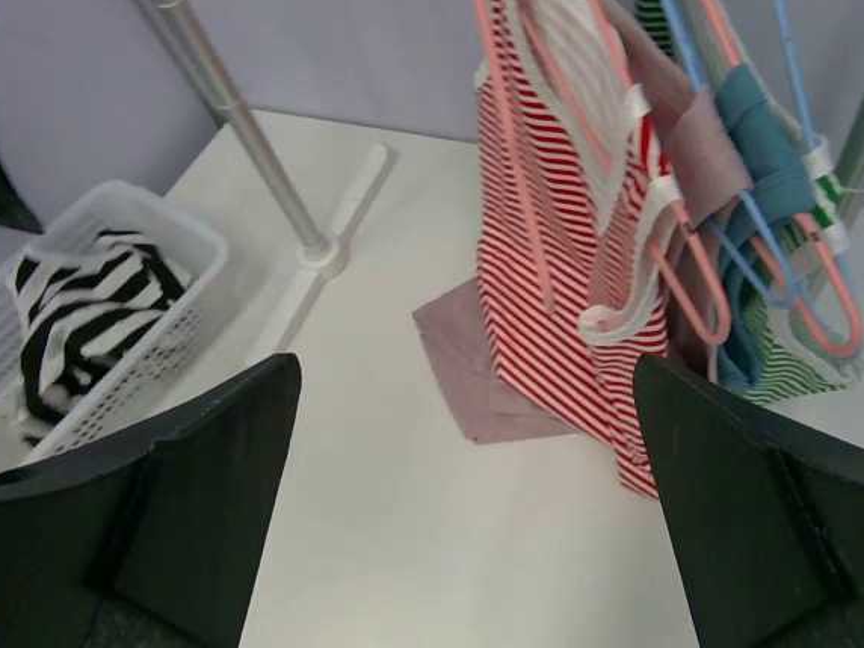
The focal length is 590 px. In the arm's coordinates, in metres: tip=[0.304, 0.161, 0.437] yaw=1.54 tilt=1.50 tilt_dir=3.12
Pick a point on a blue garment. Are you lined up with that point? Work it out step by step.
Blue garment: pixel (783, 191)
Going straight down, the gripper lands at: (568, 612)
Offset right in the picture ≈ 0.123 m
Offset up in the picture ≈ 0.106 m
Picture right, in the arm's axes = (cos(yaw), sin(yaw)) = (cos(1.54), sin(1.54)) = (0.031, 1.000)
Picture up, in the arm's axes = (-sin(yaw), cos(yaw)) = (-1.000, 0.031)
Move = offset right × picture right + offset up × picture up = 0.123 × (0.031, 1.000) + 0.106 × (-1.000, 0.031) = (-0.102, 0.126) m
Goal = tip + move = (0.304, 0.161) + (-0.102, 0.126) = (0.202, 0.287) m
Length of the move = √((-0.102)² + 0.126²) = 0.162 m
Lined up (within 0.02 m)? 0.162 ≥ 0.02, so no
